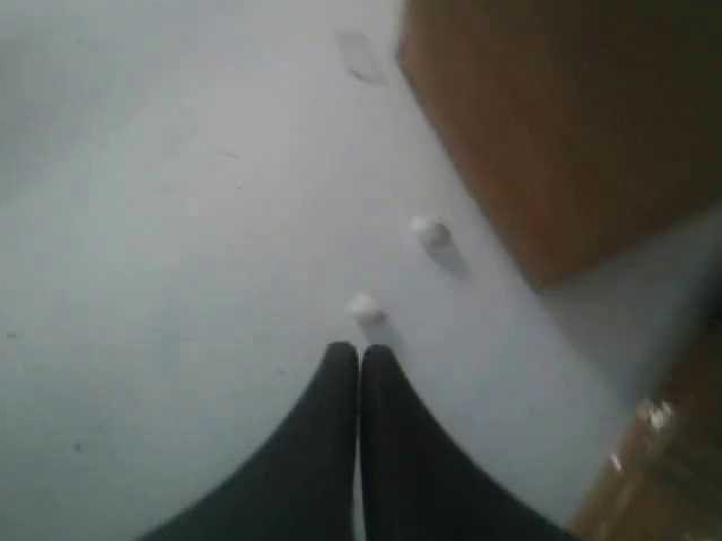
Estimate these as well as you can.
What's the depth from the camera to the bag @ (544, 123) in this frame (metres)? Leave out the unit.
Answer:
0.234
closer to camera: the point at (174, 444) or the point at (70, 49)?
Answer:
point at (174, 444)
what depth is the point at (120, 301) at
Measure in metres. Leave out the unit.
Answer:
0.373
